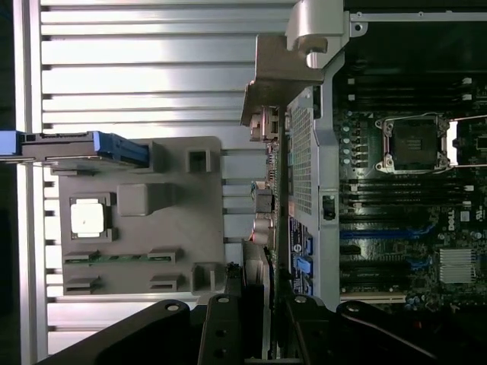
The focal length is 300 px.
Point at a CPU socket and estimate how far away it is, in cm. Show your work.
Position in the image: (413, 140)
Endpoints: (383, 144), (446, 144)
Apparent size = 446 - 383 = 63 px
True size ≈ 8.1 cm
Distance from the camera = focal length × true size / apparent size = 300 × 8.1 / 63 = 38.6 cm
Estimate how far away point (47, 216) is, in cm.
40.9
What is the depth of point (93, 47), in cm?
40.5
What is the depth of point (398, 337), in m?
0.08
